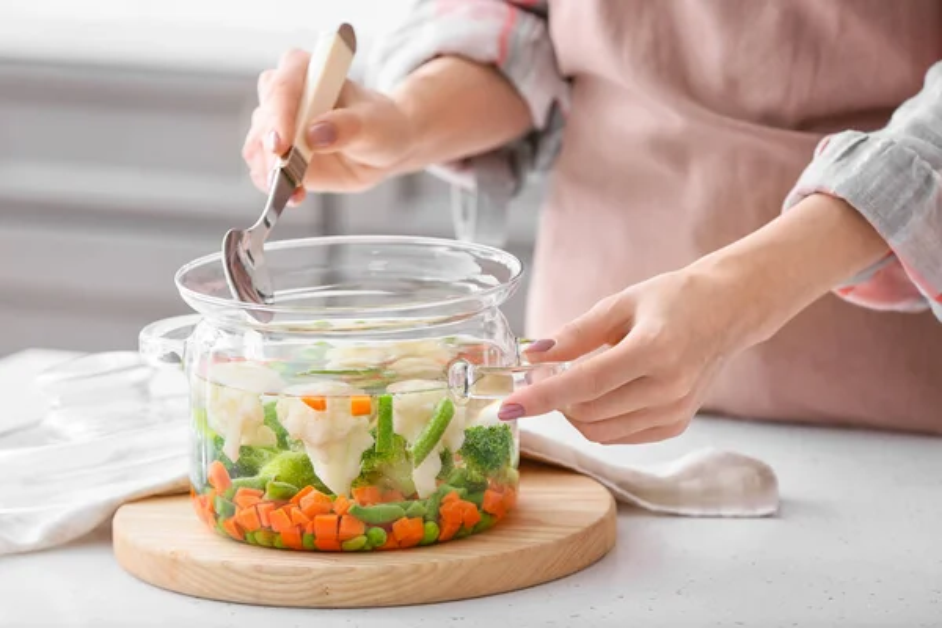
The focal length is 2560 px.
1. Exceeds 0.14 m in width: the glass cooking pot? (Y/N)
Y
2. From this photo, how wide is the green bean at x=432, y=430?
The span of the green bean at x=432, y=430 from edge to edge is 0.01 m.
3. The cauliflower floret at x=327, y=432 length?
A ruler laid along the cauliflower floret at x=327, y=432 would read about 0.06 m.
